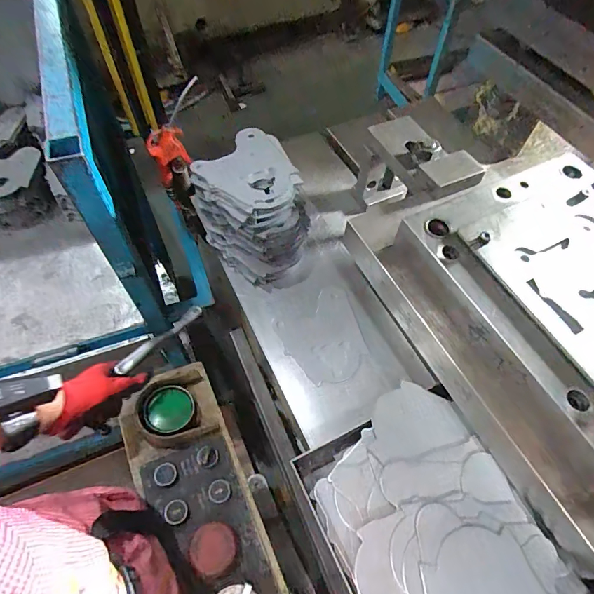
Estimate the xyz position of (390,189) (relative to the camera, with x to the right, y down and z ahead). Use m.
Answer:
(0.175, -0.203, 0.748)

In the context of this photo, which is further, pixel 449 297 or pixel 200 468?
pixel 200 468

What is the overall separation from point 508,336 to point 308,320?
0.293 m

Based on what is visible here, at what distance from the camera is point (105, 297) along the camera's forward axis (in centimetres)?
83.7

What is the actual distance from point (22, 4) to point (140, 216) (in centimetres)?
79.2

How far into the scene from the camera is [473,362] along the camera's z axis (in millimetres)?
439

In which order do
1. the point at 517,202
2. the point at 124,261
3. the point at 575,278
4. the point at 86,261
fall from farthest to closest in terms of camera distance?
the point at 86,261 → the point at 124,261 → the point at 517,202 → the point at 575,278

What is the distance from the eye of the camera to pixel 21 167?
907 millimetres

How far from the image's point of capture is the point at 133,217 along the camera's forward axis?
1.587 m

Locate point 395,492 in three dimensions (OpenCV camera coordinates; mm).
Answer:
(105, 209, 430)

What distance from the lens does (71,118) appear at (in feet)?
1.652

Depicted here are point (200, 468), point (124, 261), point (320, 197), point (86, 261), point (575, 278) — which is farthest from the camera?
point (86, 261)

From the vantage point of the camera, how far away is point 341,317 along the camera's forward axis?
0.629 m

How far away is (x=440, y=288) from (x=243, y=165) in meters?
0.326

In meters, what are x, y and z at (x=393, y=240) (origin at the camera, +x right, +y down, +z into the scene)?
(0.121, -0.071, 0.504)

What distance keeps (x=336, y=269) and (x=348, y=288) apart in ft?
0.129

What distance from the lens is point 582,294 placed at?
1.389 feet

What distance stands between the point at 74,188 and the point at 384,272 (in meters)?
0.407

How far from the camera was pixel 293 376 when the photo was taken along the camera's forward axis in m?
0.583

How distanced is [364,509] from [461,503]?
101 millimetres

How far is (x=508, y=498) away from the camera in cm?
41.5

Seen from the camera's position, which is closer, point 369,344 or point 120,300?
point 369,344
